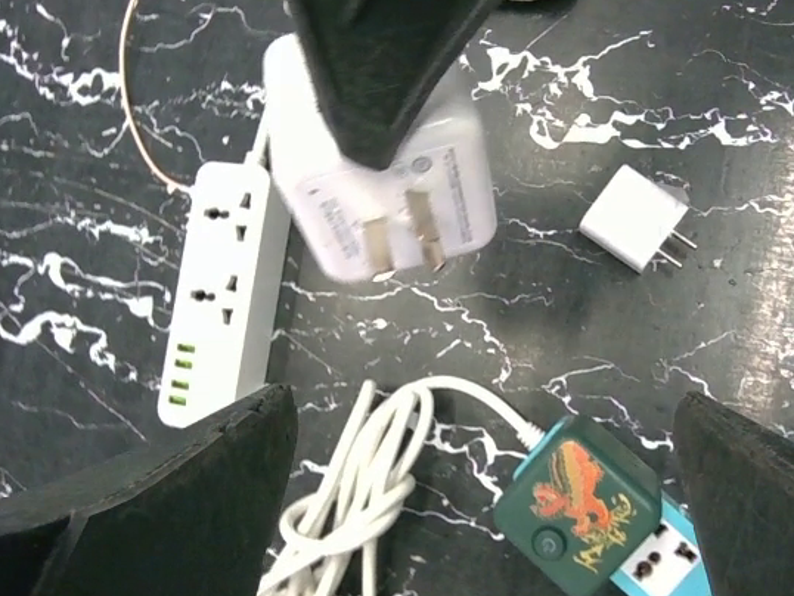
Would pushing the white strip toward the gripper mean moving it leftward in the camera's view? No
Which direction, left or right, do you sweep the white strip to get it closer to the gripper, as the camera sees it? Right
